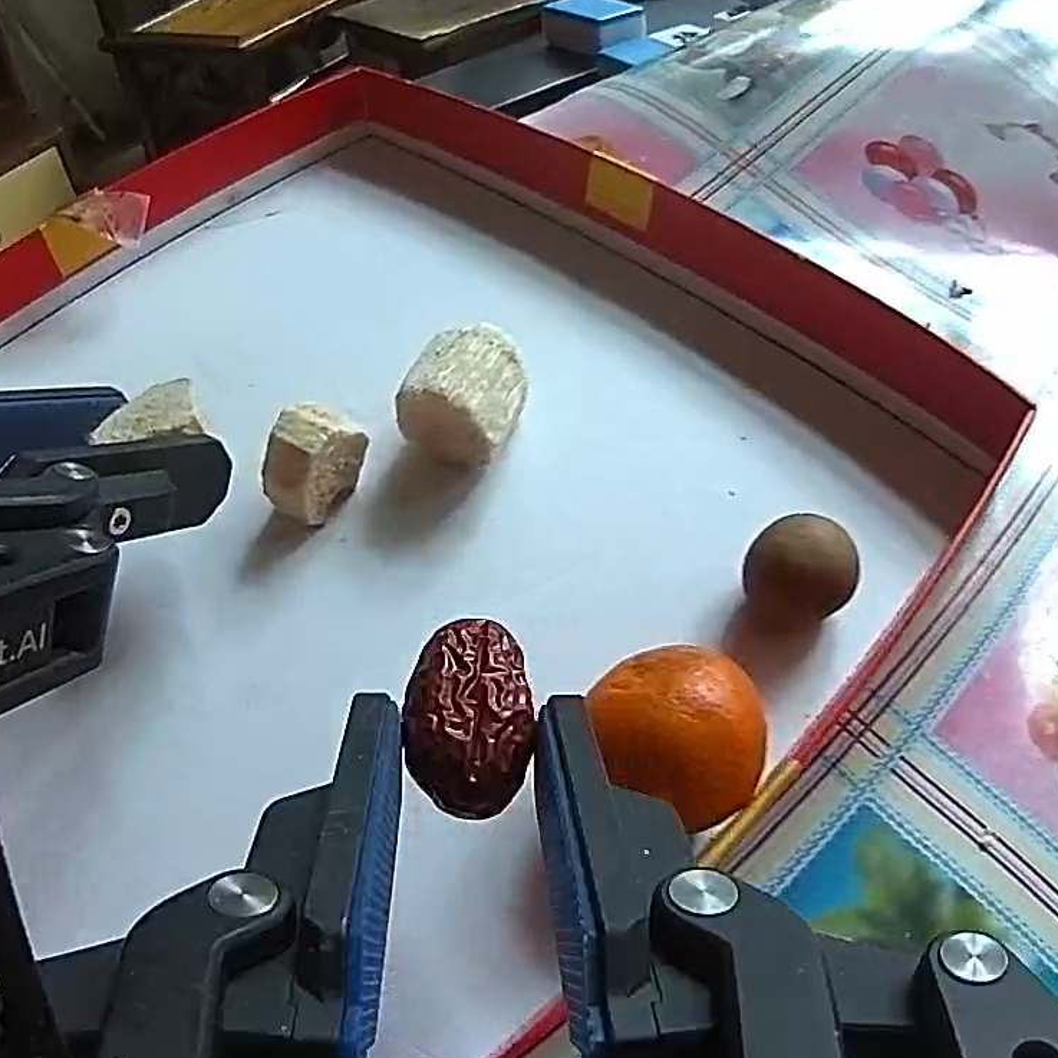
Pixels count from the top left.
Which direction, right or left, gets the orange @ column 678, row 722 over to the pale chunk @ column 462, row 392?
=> left
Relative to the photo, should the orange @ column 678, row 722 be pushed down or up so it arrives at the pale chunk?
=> up
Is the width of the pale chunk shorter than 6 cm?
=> yes
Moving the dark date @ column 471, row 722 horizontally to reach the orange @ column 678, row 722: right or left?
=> right
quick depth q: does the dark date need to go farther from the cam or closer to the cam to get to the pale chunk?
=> farther
